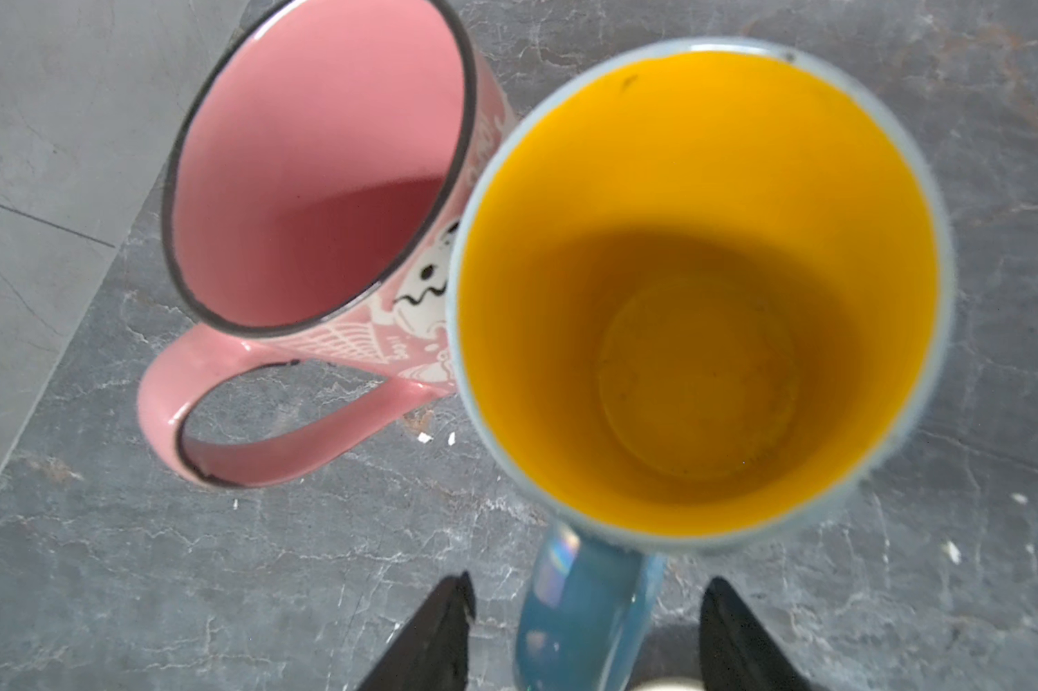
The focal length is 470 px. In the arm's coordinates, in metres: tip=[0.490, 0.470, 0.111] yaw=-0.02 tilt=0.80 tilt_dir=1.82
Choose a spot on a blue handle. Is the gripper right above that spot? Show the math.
Blue handle: pixel (581, 634)
Spot straight below the gripper: (578, 597)
Error right in the image ≈ 0.003 m
Error up in the image ≈ -0.003 m
Image right, in the arm's axes = (cos(yaw), sin(yaw)) = (cos(-0.02), sin(-0.02)) = (1.000, -0.020)
Image up, in the arm's axes = (-sin(yaw), cos(yaw)) = (0.020, 1.000)
Move = error right × image right + error up × image up = 0.003 × (1.000, -0.020) + (-0.003) × (0.020, 1.000) = (0.003, -0.003) m
Target = tip + move = (0.490, 0.470) + (0.003, -0.003) = (0.493, 0.467) m
Distance to move = √(0.003² + (-0.003)²) = 0.004 m
Lined up (within 0.02 m)? 0.004 < 0.02, so yes
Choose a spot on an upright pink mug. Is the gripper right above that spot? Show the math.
Upright pink mug: pixel (317, 153)
Spot straight below the gripper: (578, 597)
Error right in the image ≈ -0.081 m
Error up in the image ≈ 0.111 m
Image right, in the arm's axes = (cos(yaw), sin(yaw)) = (cos(-0.02), sin(-0.02)) = (1.000, -0.020)
Image up, in the arm's axes = (-sin(yaw), cos(yaw)) = (0.020, 1.000)
Move = error right × image right + error up × image up = -0.081 × (1.000, -0.020) + 0.111 × (0.020, 1.000) = (-0.079, 0.113) m
Target = tip + move = (0.490, 0.470) + (-0.079, 0.113) = (0.411, 0.583) m
Distance to move = √((-0.079)² + 0.113²) = 0.138 m
Lined up (within 0.02 m)? 0.138 ≥ 0.02, so no
